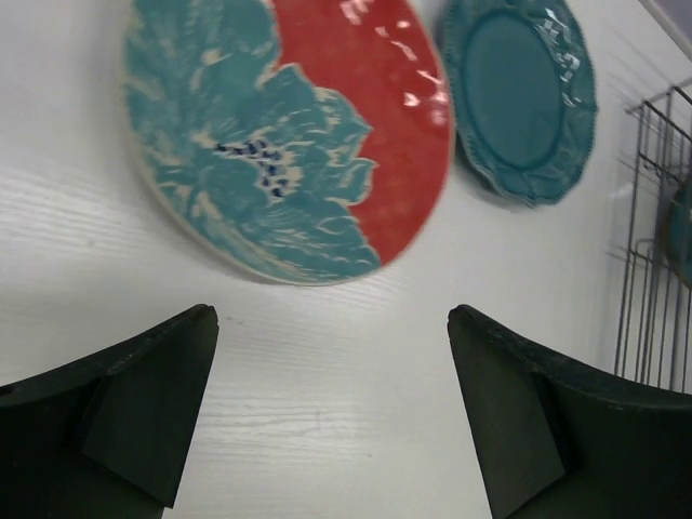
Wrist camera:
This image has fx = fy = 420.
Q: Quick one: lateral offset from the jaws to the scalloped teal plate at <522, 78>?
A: Right: 16.1 cm.
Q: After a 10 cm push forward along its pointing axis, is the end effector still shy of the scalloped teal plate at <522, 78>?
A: Yes.
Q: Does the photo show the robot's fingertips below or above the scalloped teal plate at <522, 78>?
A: Below.
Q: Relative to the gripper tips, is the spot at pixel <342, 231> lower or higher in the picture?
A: Higher.
